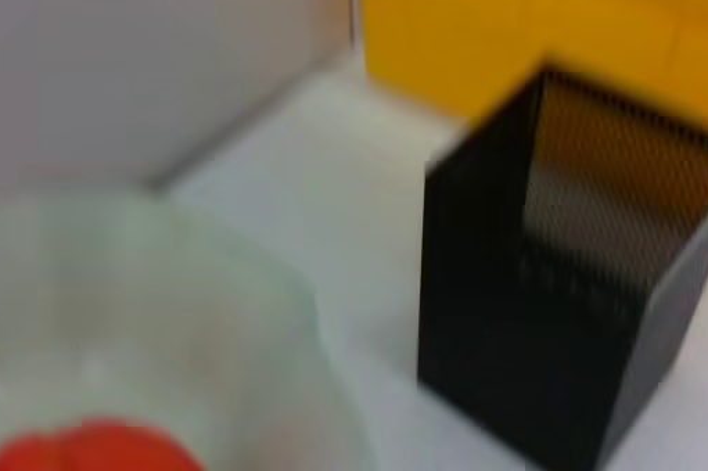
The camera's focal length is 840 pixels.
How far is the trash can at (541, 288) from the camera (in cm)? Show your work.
Physical size ~ 12.7 cm
Opposite edges: (482, 425), (626, 96)
Size in pixels = sqrt((626 - 482)**2 + (425 - 96)**2) = 359 px
Distance = focal length * physical size / size in pixels = 840 * 12.7 / 359 = 29.7 cm
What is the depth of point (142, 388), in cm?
32.9
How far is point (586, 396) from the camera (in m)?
0.26
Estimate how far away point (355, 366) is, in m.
0.34
